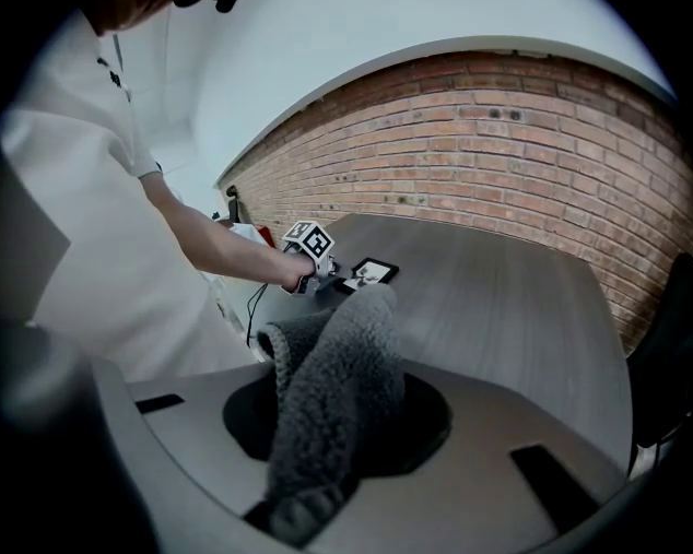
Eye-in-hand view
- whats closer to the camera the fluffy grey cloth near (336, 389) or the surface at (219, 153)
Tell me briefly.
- Looks like the fluffy grey cloth near (336, 389).
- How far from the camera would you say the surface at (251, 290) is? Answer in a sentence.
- It's 52.3 cm away.
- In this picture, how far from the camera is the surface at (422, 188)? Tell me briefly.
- Roughly 64.1 cm.
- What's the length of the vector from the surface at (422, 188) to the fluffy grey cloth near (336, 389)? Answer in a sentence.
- It comes to 79.8 cm.
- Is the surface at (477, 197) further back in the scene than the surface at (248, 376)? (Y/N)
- Y
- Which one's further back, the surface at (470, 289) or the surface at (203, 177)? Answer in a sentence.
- I'd go with the surface at (203, 177).
